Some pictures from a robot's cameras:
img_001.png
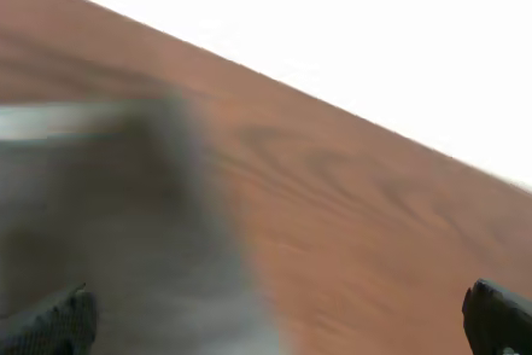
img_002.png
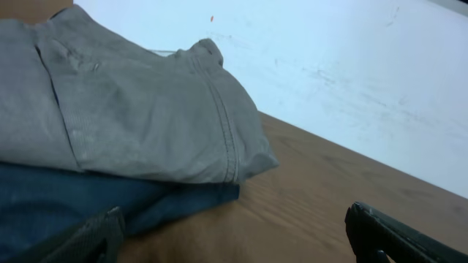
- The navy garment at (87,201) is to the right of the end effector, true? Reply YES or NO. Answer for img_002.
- NO
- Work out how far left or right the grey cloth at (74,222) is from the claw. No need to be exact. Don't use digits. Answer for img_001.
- left one hundred sixty-eight millimetres
